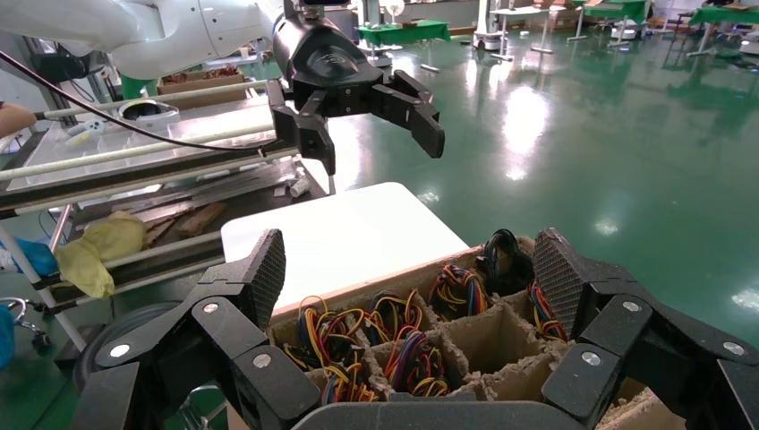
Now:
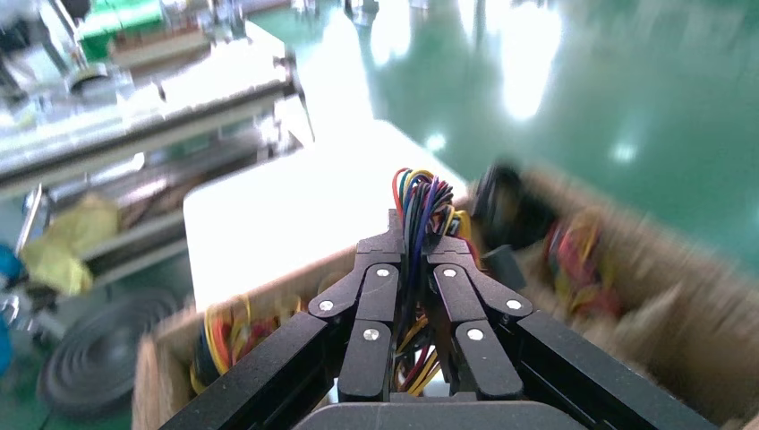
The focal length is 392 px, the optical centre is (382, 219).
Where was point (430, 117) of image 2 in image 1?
[428, 172]
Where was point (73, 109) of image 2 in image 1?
[126, 132]
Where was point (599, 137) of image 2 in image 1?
[581, 208]
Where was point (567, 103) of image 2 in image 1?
[556, 174]
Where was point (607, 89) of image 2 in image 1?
[591, 165]
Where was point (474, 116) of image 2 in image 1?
[471, 176]
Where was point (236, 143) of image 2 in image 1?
[255, 176]
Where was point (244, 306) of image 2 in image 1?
[323, 305]
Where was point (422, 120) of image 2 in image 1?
[422, 174]
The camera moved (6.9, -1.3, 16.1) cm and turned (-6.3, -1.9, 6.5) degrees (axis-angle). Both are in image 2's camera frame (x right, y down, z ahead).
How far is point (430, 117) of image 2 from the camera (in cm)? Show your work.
In image 1: (428, 172)
Lens distortion: small
Corrected for the turn = (428, 172) rotated by (6.3, 1.9, -6.5) degrees = (434, 121)
Shift in x = 434 - 430 = 4 px, too small to triangulate
Estimated depth ≈ 259.9 cm
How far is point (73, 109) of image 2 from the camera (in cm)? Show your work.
In image 1: (126, 132)
Lens distortion: small
Corrected for the turn = (126, 132) rotated by (6.3, 1.9, -6.5) degrees = (127, 117)
Shift in x = 127 - 73 = 54 px
Pixels from centre = 127 - 382 = -255 px
Depth = (focal length × move right - pixels from centre × move ahead) / shift = (392 × 6.9 - (-255) × 16.1) / 54 = (2704.8 - (-4105.5)) / 54 = 6810.3 / 54 = 126.1 cm
